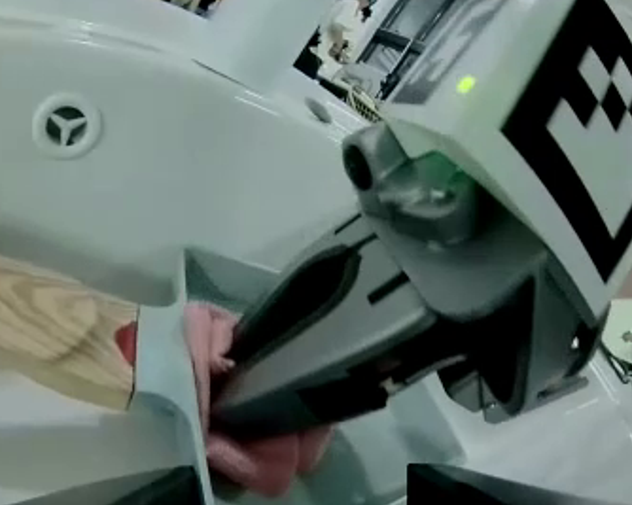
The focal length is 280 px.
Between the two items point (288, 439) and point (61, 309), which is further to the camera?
point (288, 439)

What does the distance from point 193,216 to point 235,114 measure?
6.2cm

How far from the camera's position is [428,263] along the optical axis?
9.7cm

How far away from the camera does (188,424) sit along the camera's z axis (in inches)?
3.25

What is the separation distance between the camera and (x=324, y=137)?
0.205 meters

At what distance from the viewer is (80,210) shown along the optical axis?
114mm

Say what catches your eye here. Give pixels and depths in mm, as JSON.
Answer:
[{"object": "pan", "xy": [284, 500], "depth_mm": 109}]

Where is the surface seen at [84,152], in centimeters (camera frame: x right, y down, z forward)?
(-9.9, -5.0, 10.6)

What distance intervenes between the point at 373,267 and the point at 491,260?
0.046 meters

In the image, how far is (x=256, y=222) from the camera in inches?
7.83

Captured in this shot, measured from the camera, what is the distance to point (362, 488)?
5.51 inches

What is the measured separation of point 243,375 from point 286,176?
0.447ft

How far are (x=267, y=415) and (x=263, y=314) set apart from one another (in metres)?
0.049

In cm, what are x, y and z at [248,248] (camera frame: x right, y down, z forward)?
(-4.9, -0.4, 20.6)

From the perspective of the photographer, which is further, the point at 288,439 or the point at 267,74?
the point at 267,74

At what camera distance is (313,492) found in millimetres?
121

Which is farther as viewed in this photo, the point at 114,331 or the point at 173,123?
the point at 173,123

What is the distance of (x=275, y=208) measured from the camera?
0.206m
